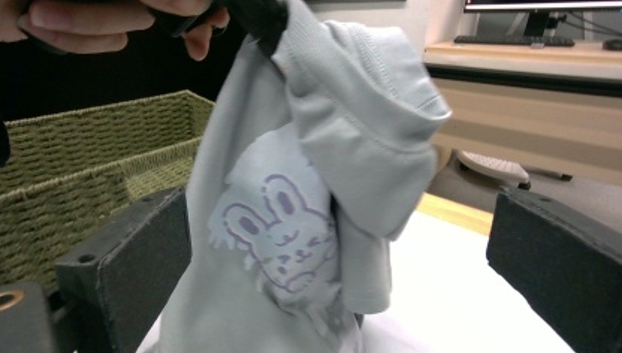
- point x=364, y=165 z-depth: 6.1 inches
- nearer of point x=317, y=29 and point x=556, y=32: point x=317, y=29
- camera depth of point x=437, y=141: 58.0 inches
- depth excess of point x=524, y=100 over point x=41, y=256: 34.8 inches
